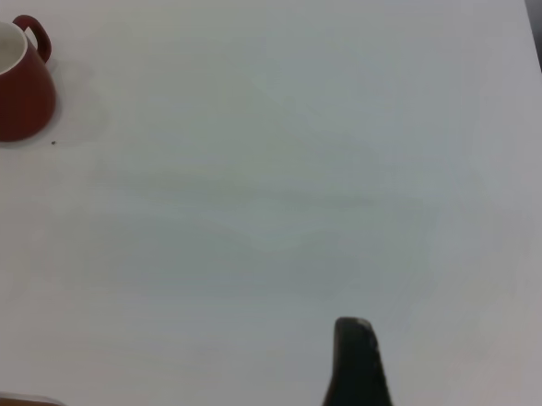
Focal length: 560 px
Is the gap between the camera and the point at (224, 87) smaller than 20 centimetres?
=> No
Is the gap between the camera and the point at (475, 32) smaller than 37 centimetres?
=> No
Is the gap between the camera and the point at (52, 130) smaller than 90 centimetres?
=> Yes
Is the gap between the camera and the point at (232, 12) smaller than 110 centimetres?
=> Yes
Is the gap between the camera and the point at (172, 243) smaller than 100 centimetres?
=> Yes
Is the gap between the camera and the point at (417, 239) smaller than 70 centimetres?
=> Yes
